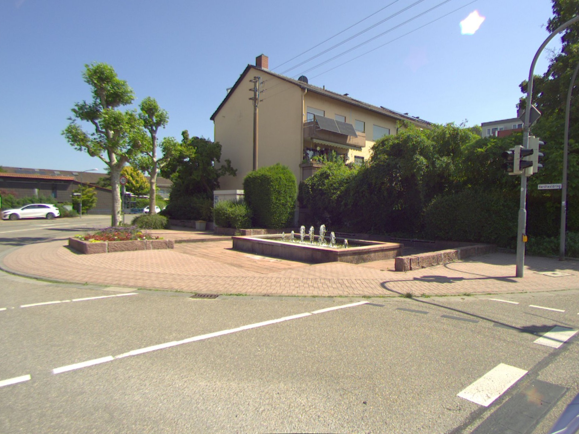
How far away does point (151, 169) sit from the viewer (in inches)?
961

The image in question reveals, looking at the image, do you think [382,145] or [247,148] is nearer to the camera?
[382,145]

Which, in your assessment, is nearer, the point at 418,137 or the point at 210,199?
the point at 418,137

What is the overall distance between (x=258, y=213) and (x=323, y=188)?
3.93 metres

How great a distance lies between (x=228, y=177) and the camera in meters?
31.2

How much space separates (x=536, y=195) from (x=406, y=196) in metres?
5.40

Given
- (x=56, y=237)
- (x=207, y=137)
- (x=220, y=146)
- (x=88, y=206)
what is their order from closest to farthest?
(x=56, y=237) < (x=220, y=146) < (x=207, y=137) < (x=88, y=206)

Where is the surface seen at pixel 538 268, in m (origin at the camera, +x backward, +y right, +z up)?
(-9.48, 6.74, -1.35)

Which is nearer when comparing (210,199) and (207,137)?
(210,199)

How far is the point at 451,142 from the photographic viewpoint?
588 inches

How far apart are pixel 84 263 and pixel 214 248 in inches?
221

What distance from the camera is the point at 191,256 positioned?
11242 millimetres

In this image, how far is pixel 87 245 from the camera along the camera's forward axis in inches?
453

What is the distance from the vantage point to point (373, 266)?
1074 centimetres

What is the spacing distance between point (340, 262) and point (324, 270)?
1.56 metres

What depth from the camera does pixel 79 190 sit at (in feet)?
156

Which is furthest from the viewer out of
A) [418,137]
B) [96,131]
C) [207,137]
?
[207,137]

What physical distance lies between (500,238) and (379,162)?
563 cm

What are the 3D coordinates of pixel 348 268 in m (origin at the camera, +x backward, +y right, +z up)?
(-9.10, 1.51, -1.27)

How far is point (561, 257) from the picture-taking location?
11.2 meters

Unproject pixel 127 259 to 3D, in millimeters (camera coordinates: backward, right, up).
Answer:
(-10436, -4607, -1173)

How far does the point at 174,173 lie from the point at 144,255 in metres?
25.1

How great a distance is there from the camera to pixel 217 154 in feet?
93.1
